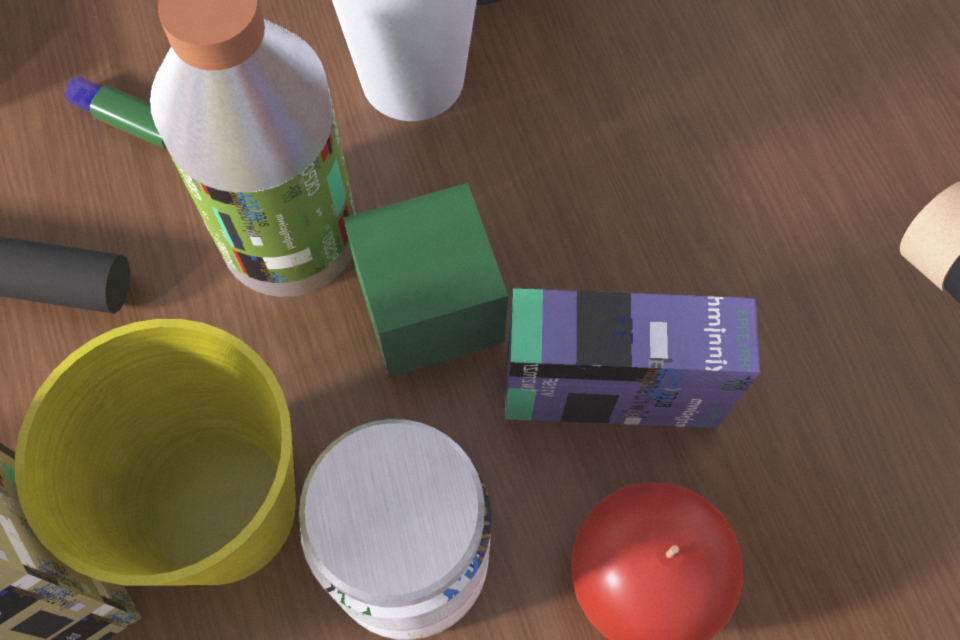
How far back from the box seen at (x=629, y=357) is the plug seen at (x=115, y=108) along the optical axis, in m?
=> about 0.105 metres
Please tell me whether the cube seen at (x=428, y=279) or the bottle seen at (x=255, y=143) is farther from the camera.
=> the cube
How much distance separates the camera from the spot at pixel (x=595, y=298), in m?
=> about 0.378 metres
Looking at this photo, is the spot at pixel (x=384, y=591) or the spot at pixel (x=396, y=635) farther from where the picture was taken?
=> the spot at pixel (x=396, y=635)
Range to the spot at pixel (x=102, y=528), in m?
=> about 0.371 metres
